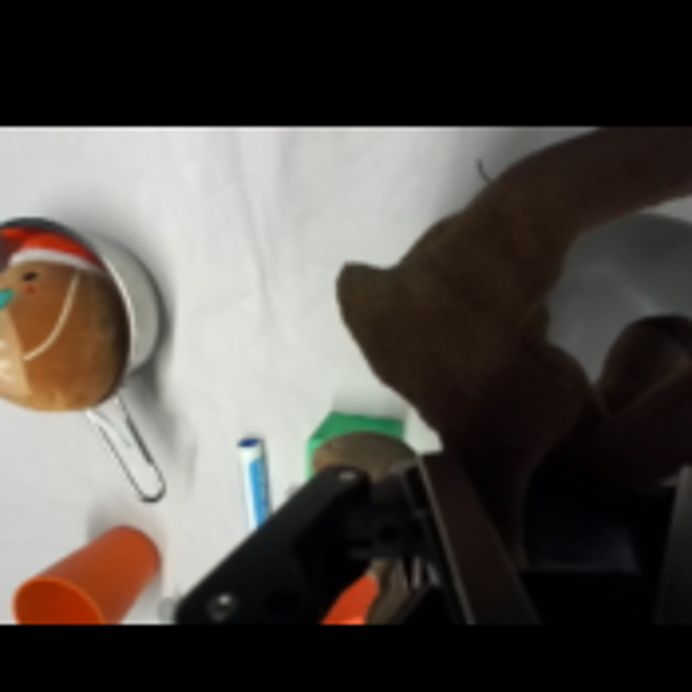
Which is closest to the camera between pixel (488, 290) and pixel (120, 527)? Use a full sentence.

When pixel (488, 290) and pixel (120, 527) are compared by distance to the camera, the closer is pixel (488, 290).

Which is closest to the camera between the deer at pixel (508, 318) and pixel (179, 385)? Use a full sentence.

When the deer at pixel (508, 318) and pixel (179, 385) are compared by distance to the camera, the closer is the deer at pixel (508, 318).

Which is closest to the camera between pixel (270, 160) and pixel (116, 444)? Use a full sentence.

When pixel (270, 160) and pixel (116, 444) are compared by distance to the camera, the closer is pixel (270, 160).

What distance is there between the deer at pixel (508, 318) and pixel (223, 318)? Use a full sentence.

The distance separating the deer at pixel (508, 318) and pixel (223, 318) is roughly 0.277 m.

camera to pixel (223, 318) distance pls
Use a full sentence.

From the viewpoint of this photo, pixel (223, 318) is 0.366 m away.

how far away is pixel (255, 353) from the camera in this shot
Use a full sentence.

Pixel (255, 353) appears at a camera distance of 0.367 m.

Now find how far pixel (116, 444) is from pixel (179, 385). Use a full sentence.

Pixel (116, 444) lies at a distance from pixel (179, 385) of about 0.086 m.

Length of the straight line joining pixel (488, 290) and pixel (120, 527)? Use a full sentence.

Going straight from pixel (488, 290) to pixel (120, 527) covers 0.430 m.

